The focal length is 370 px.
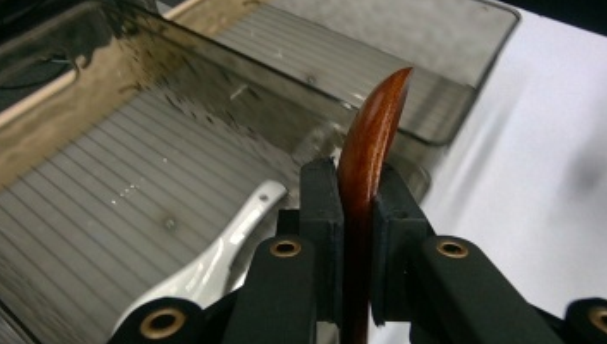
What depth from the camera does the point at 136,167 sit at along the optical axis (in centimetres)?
27.0

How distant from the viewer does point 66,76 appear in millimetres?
271

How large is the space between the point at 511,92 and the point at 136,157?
1.018 feet

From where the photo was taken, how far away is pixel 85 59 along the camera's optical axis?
276 mm

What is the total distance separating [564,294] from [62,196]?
12.93 inches

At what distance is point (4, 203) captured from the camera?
255 mm

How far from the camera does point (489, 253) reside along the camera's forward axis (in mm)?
236

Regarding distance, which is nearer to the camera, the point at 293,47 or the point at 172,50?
the point at 172,50

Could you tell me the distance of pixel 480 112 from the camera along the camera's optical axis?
0.304 m

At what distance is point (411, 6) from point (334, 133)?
0.165 meters

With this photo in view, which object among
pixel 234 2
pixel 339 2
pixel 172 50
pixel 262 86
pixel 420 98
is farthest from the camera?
pixel 234 2

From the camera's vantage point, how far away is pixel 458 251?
69 millimetres

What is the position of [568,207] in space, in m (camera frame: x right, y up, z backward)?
(0.184, -0.025, -0.254)

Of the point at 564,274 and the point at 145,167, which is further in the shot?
the point at 145,167

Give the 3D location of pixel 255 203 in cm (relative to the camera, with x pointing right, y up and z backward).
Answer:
(-3.2, -2.1, -24.9)

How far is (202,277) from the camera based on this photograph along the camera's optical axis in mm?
218

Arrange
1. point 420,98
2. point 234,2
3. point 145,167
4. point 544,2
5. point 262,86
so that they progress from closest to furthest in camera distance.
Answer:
point 262,86 → point 145,167 → point 420,98 → point 234,2 → point 544,2

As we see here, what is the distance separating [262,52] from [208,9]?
67 millimetres

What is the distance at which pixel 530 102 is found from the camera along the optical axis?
30.9 cm

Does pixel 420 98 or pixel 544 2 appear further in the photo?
pixel 544 2

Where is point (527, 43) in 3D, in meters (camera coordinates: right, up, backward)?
(0.217, 0.124, -0.352)

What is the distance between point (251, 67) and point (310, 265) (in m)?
0.177

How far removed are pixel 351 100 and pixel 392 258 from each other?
0.810ft
